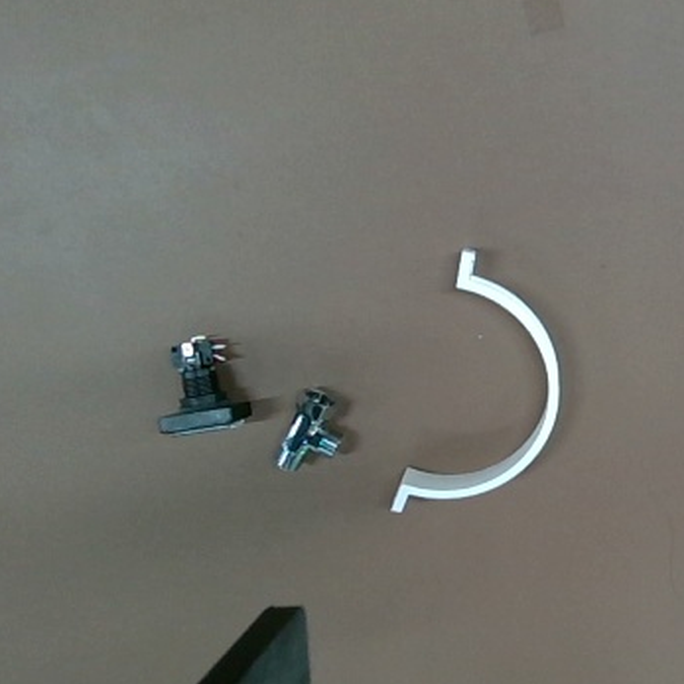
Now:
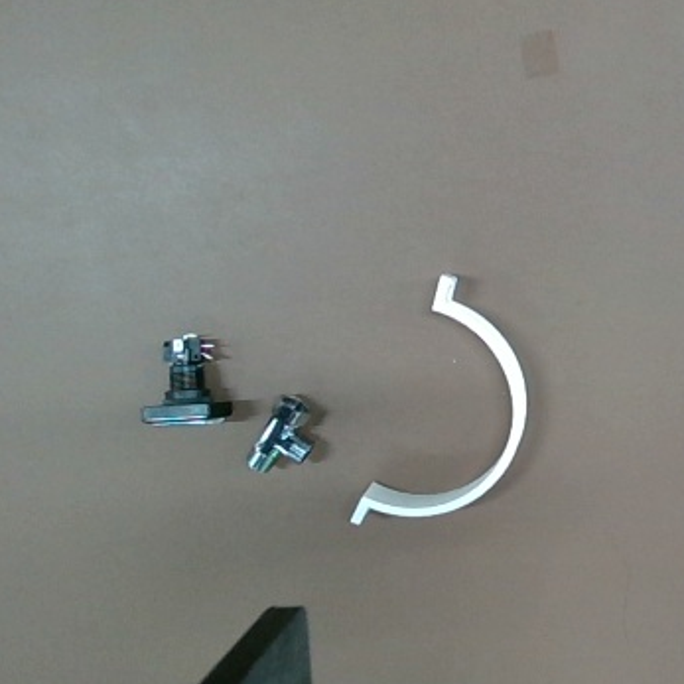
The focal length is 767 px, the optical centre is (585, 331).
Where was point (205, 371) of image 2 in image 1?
[219, 373]
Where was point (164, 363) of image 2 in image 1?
[174, 369]
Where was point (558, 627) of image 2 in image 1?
[607, 588]
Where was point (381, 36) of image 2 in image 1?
out of view
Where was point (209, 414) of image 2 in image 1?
[231, 418]
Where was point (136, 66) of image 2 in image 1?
[101, 50]
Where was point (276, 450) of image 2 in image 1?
[305, 447]
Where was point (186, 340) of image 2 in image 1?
[195, 343]
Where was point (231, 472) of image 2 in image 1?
[258, 471]
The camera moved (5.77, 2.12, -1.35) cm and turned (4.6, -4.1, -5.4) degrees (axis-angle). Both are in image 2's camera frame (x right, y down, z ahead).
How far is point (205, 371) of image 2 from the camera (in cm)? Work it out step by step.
In image 1: (219, 373)
Lens distortion: small
Corrected for the turn = (219, 373) rotated by (-4.6, 4.1, 5.4) degrees = (277, 401)
Parallax in x = 277 - 205 = 72 px
Pixels from centre = 277 - 585 = -308 px
Depth = (focal length × move right - pixels from centre × move ahead) / parallax = (767 × 5.77 - (-308) × (-1.35)) / 72 = (4425.59 - 415.8) / 72 = 4009.79 / 72 = 55.7 cm
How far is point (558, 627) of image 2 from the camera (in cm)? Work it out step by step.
In image 1: (607, 588)
Lens distortion: small
Corrected for the turn = (607, 588) rotated by (-4.6, 4.1, 5.4) degrees = (635, 663)
Parallax in x = 635 - 558 = 77 px
Pixels from centre = 635 - 585 = 50 px
Depth = (focal length × move right - pixels from centre × move ahead) / parallax = (767 × 5.77 - 50 × (-1.35)) / 77 = (4425.59 - (-67.5)) / 77 = 4493.09 / 77 = 58.4 cm
